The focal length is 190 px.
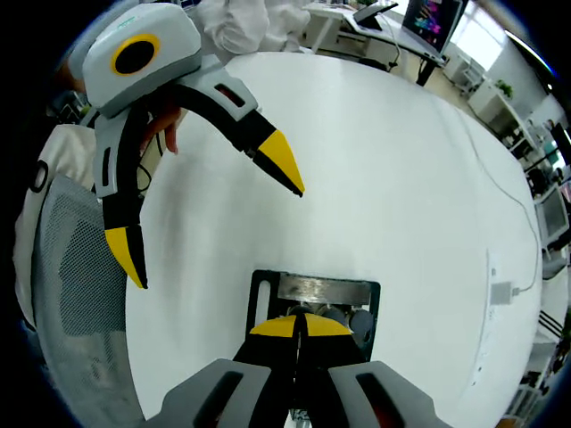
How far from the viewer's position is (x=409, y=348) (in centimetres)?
17.1

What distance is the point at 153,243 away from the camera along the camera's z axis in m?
0.19

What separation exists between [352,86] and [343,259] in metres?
0.34

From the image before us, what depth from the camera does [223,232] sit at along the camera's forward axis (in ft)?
0.66

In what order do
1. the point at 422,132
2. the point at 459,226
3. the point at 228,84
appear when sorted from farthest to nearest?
1. the point at 422,132
2. the point at 459,226
3. the point at 228,84

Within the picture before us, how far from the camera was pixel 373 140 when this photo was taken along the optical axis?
25.2 centimetres

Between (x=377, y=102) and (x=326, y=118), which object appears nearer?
(x=326, y=118)

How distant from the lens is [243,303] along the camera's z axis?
18.2 centimetres

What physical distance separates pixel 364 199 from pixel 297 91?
23.1 centimetres

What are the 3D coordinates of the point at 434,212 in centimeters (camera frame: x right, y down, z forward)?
(20.5, -2.0, 22.4)

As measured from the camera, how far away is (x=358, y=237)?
20.8 centimetres

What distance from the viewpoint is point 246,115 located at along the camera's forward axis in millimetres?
108

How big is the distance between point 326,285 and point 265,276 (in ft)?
0.22

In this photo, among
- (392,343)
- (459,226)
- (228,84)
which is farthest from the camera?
(459,226)

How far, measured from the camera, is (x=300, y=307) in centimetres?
12.9

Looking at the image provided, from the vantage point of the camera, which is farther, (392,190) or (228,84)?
(392,190)

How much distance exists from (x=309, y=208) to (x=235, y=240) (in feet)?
0.30

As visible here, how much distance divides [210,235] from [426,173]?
32.3 centimetres

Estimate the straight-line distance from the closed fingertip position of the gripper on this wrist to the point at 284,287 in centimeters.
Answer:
2.8

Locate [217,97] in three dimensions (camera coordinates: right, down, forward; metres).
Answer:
(-0.053, -0.087, 0.098)

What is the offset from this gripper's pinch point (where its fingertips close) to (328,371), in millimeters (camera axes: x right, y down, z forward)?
(8, -10, -73)

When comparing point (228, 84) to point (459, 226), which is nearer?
point (228, 84)

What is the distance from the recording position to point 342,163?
0.771ft

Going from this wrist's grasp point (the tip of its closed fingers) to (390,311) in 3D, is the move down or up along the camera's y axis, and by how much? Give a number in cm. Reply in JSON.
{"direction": "down", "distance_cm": 3.8}

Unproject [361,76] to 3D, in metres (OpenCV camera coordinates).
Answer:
(0.152, -0.345, 0.315)

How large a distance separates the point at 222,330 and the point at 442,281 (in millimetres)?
285

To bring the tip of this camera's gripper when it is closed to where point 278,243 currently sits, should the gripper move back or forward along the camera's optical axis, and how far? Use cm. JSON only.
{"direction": "forward", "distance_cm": 7.6}
